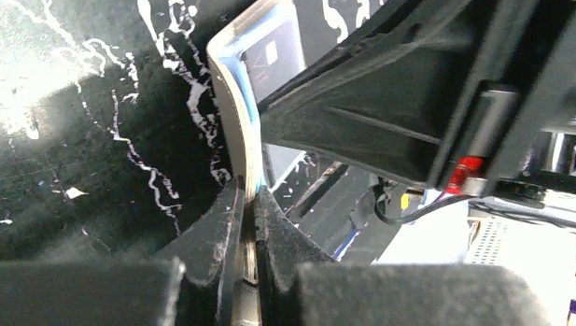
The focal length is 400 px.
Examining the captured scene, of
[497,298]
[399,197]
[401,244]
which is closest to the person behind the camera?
[497,298]

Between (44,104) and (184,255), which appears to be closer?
(184,255)

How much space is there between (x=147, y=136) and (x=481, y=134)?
13.7 centimetres

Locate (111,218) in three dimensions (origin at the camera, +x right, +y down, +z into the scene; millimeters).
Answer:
(-77, 24, 170)

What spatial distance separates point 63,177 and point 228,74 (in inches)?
3.09

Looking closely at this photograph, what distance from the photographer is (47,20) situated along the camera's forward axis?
134mm

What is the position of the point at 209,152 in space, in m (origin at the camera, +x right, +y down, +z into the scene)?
(-0.042, -0.006, 0.211)

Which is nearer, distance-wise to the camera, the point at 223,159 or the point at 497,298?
the point at 497,298

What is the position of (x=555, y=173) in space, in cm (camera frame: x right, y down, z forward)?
(22.1, 0.8, 35.2)

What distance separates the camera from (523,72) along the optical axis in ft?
0.467

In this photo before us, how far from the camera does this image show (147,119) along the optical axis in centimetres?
17.7

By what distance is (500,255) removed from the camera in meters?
0.767

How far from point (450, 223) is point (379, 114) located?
0.541 m

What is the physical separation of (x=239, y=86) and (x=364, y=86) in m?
0.051

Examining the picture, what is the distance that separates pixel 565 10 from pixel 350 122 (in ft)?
0.267

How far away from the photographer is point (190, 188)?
0.205 m

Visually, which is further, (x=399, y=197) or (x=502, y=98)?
(x=399, y=197)

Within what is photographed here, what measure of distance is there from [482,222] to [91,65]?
827 millimetres

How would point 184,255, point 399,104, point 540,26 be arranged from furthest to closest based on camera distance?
point 399,104 → point 540,26 → point 184,255

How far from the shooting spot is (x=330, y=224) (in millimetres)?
339

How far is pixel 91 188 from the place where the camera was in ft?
0.526

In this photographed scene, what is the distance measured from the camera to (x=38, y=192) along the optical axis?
5.65 inches

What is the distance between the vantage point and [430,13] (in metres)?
0.138
